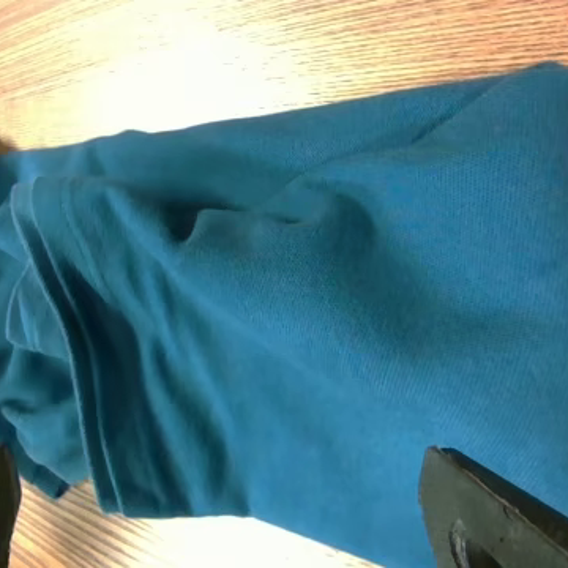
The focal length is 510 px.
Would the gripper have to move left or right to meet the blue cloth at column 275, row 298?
Looks like right.
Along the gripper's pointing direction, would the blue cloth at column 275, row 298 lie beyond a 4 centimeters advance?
Yes
